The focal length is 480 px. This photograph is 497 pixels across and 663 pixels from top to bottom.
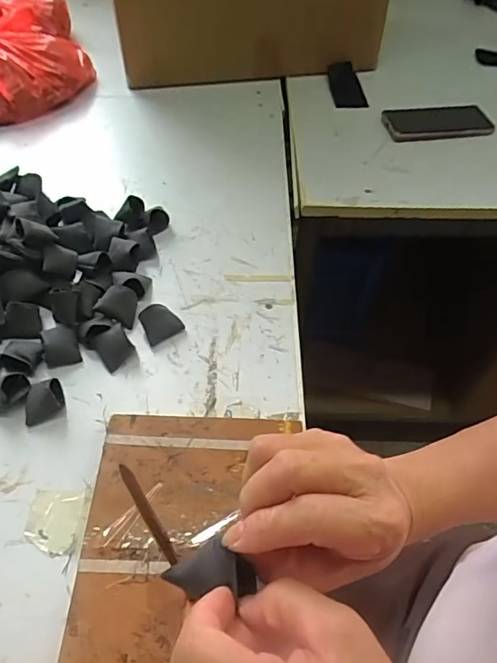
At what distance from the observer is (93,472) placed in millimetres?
418

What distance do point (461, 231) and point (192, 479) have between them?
0.53 meters

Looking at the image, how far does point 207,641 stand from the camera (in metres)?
0.16

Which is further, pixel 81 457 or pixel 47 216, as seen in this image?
pixel 47 216

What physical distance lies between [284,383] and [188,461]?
13.0 centimetres

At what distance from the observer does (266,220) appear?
0.66 meters

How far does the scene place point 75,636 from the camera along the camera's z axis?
0.32 m

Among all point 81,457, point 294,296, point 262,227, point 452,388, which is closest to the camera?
point 81,457

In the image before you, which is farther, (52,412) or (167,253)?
(167,253)

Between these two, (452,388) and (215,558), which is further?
(452,388)

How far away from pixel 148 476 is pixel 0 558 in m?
0.13

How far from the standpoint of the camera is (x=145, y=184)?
70.3cm

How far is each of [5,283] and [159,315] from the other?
18.0 centimetres

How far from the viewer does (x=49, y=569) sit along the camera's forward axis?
0.36 meters

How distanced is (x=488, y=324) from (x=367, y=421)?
13.83 inches

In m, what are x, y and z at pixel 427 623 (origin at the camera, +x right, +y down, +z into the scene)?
(0.130, 0.211, 0.334)

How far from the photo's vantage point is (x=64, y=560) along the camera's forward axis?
36.9 centimetres

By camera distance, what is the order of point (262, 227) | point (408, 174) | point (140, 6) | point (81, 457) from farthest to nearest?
1. point (140, 6)
2. point (408, 174)
3. point (262, 227)
4. point (81, 457)

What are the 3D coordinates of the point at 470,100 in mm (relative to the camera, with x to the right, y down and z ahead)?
(360, -371, 833)

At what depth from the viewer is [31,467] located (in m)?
0.42

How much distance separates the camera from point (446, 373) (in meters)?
1.15

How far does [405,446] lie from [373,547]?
1.19 meters

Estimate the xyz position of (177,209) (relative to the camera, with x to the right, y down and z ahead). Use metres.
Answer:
(-0.097, -0.162, 0.669)
